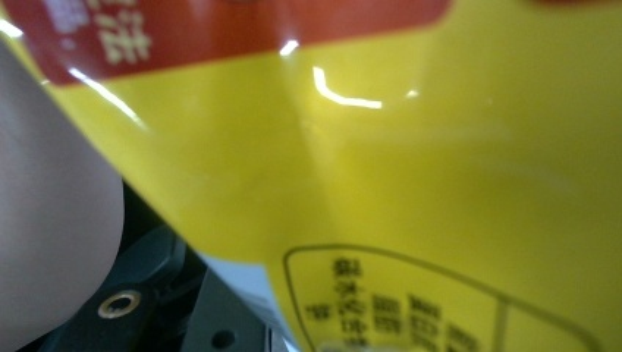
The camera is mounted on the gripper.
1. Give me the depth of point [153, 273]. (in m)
about 0.282 m
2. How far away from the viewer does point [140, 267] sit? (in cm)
about 29.1 cm
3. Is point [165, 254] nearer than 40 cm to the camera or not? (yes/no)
yes
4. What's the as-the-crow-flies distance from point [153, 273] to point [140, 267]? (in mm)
about 19 mm
